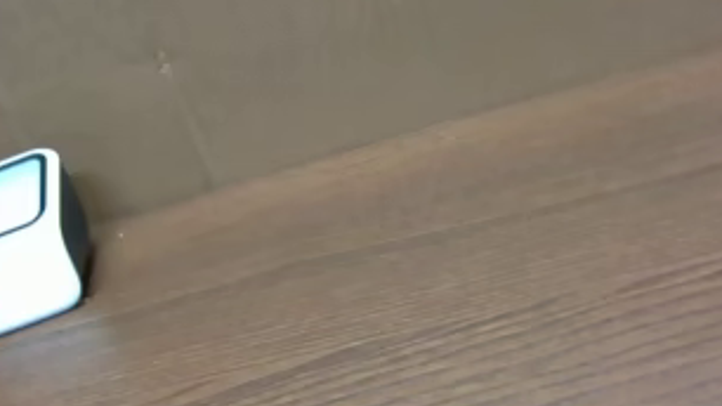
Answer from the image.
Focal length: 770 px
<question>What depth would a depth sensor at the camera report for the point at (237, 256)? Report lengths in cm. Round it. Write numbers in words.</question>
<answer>fifty-four centimetres</answer>
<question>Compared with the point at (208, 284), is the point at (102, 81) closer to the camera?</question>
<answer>no</answer>
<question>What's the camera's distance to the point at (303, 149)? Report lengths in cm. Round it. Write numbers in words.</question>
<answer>sixty-four centimetres</answer>
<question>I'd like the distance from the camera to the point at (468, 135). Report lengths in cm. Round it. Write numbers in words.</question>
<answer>sixty centimetres</answer>
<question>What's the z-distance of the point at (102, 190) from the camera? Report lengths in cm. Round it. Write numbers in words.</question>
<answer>sixty-six centimetres</answer>
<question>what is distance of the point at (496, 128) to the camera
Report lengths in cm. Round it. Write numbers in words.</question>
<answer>sixty centimetres</answer>
